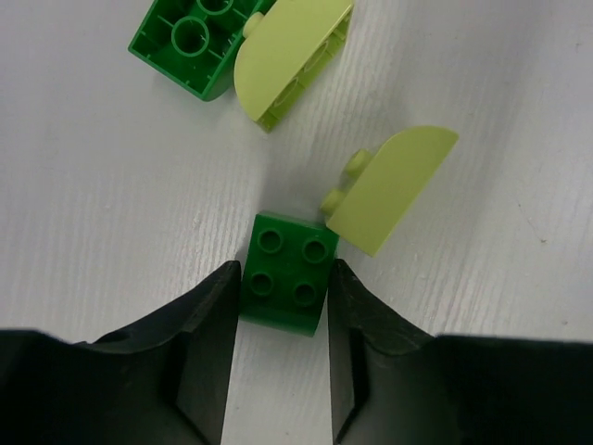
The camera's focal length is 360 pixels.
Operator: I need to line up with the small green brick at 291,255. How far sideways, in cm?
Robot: right: 0.5cm
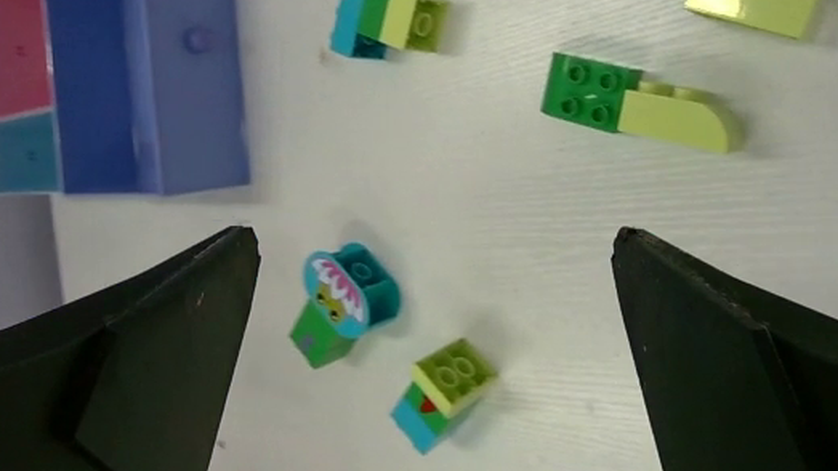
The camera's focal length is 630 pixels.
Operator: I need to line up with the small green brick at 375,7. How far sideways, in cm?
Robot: left: 3.4cm
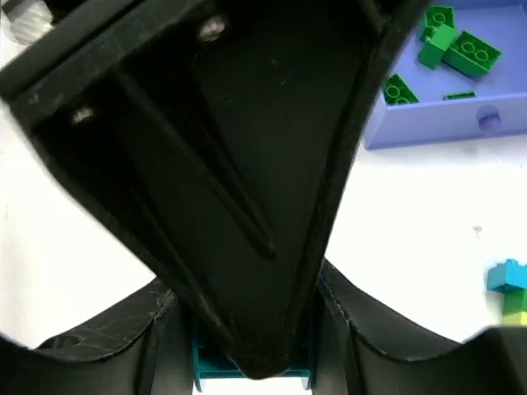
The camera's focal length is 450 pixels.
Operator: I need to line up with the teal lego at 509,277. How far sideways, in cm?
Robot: right: 21.1cm
